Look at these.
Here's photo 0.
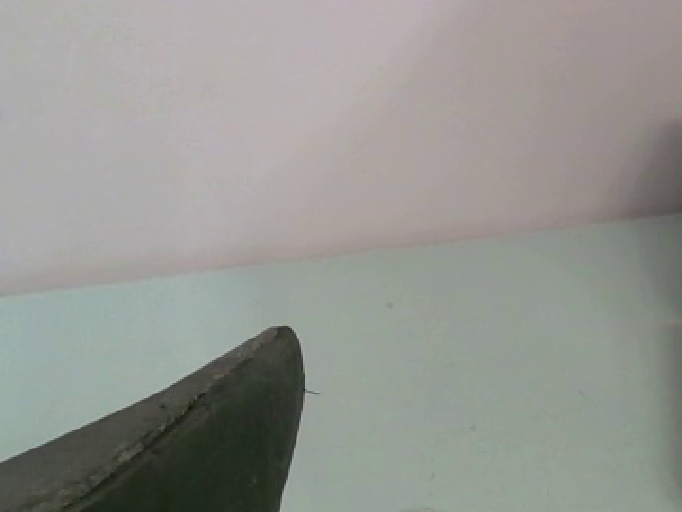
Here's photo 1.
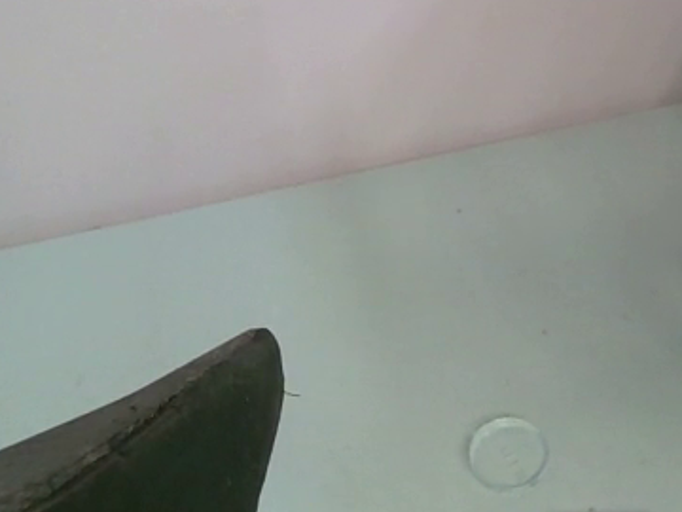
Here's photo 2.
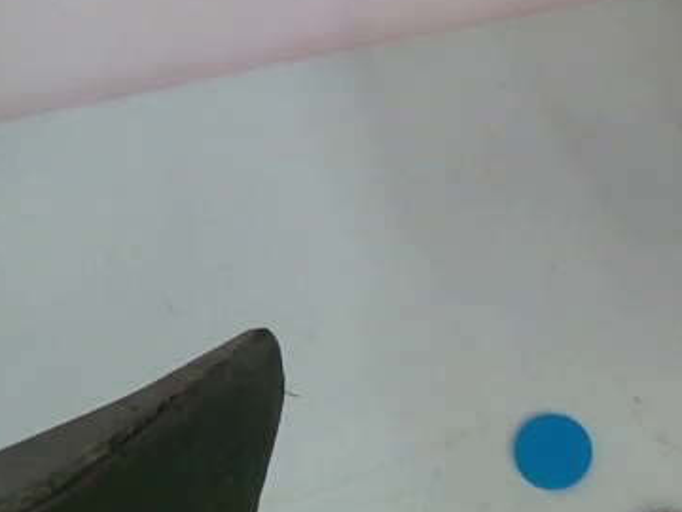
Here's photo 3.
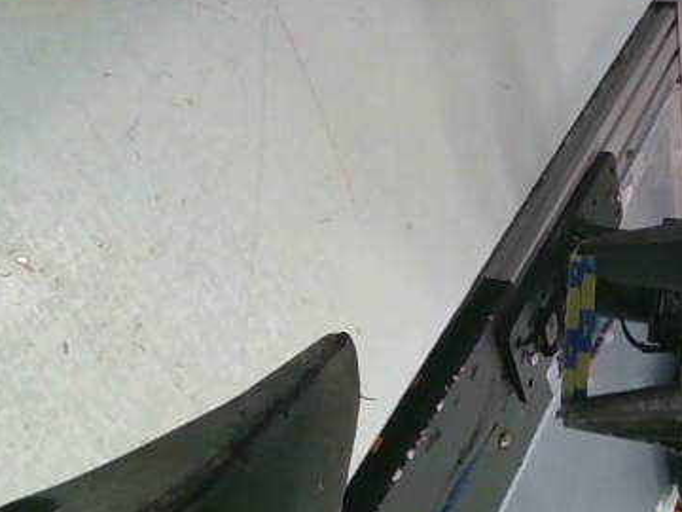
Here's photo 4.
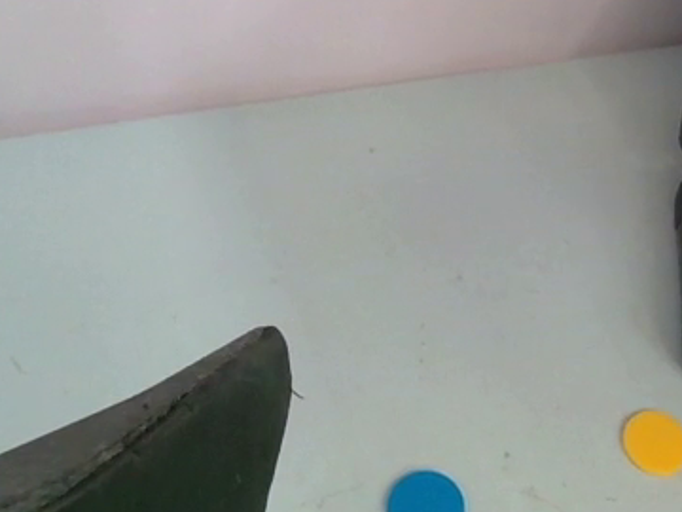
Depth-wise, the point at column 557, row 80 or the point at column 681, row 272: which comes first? point at column 681, row 272
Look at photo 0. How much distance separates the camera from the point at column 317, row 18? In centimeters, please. 68.5
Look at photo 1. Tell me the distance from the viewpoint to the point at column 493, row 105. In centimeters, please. 79.9
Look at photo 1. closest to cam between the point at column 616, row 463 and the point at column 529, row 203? point at column 616, row 463
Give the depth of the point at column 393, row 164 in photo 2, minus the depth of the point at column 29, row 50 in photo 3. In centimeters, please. 42.5
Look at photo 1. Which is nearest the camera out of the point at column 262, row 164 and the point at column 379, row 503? point at column 379, row 503
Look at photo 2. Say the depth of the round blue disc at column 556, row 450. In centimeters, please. 50.5
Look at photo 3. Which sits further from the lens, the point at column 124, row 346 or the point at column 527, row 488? point at column 527, row 488
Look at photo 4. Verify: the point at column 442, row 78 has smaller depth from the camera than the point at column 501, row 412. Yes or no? no
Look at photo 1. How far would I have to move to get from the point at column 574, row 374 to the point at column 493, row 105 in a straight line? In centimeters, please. 30.5
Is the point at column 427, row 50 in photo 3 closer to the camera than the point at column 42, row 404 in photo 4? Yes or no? yes
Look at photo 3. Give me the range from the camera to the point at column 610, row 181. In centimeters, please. 59.5
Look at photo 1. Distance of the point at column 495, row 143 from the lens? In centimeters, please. 83.0
